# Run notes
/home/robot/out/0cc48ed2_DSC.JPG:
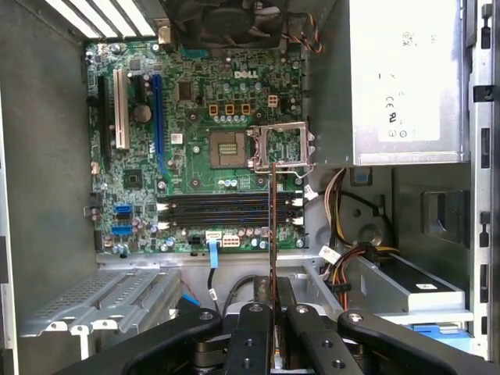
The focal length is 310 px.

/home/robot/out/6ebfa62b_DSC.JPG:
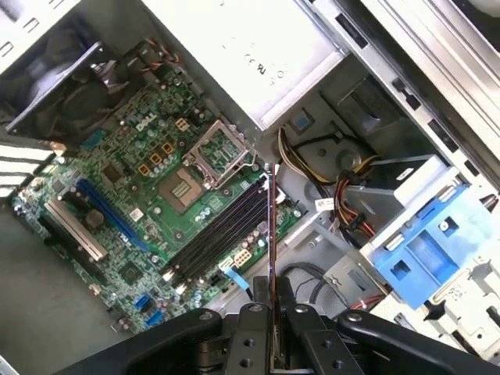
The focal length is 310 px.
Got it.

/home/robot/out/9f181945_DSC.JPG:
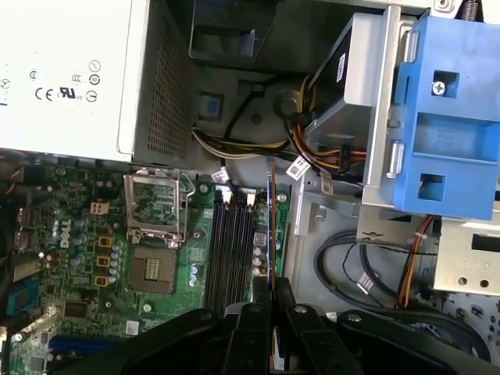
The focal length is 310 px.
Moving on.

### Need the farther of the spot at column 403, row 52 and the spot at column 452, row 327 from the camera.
The spot at column 452, row 327

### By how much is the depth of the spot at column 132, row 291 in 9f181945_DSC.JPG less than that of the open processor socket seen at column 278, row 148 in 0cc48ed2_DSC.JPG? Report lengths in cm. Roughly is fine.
7 cm

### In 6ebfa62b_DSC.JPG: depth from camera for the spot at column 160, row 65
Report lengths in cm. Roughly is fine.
32 cm

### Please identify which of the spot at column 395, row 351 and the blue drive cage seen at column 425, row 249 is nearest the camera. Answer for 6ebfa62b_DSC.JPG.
The spot at column 395, row 351

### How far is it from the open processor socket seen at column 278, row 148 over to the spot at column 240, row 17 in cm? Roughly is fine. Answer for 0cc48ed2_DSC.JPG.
15 cm

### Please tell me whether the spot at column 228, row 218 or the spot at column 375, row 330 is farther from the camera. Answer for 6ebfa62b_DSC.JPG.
The spot at column 228, row 218

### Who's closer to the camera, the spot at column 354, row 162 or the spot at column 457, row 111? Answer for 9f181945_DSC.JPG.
The spot at column 457, row 111

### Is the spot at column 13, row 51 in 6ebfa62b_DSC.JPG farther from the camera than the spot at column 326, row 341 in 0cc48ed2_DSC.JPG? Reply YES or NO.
YES

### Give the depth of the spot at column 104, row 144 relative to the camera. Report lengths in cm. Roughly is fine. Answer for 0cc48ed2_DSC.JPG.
35 cm

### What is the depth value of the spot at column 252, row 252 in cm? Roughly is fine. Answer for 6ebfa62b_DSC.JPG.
36 cm

